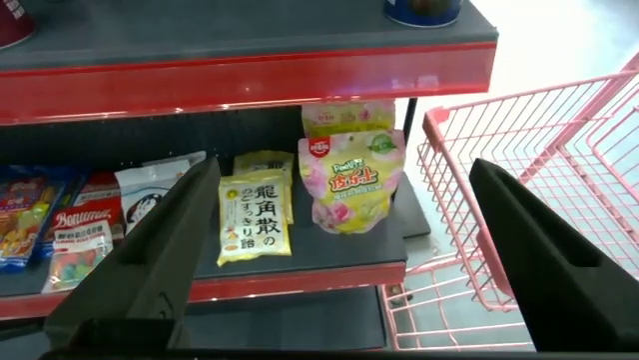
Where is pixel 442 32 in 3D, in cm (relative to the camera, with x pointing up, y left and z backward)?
(11.2, -9.6, -25.0)

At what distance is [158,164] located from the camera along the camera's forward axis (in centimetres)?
64.8

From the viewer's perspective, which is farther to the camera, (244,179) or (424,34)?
(244,179)

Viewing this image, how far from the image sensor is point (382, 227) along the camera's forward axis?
2.034 feet

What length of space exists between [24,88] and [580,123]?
0.795m

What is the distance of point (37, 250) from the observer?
1.961 feet

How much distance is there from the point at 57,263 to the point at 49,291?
47 mm

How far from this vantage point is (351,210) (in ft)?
1.856

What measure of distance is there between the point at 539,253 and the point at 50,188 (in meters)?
0.828

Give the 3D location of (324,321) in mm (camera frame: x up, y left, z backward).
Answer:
(-385, -20, -887)

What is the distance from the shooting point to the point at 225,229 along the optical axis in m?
0.597

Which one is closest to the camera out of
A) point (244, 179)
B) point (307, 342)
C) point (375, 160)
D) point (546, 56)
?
point (375, 160)

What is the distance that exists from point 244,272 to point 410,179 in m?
0.937

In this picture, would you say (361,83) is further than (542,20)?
No

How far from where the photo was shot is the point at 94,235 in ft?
1.916

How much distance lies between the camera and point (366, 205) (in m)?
0.566

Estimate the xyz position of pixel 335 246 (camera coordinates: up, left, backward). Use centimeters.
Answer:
(-12.2, -3.3, -59.7)

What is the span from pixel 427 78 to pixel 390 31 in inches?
1.84

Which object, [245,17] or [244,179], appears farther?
[244,179]

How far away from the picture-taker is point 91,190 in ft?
2.235

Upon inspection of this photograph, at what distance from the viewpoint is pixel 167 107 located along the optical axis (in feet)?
0.842

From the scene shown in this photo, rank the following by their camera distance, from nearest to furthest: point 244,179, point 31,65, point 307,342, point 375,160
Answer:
point 31,65 < point 375,160 < point 244,179 < point 307,342

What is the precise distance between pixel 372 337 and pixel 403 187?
0.621 metres
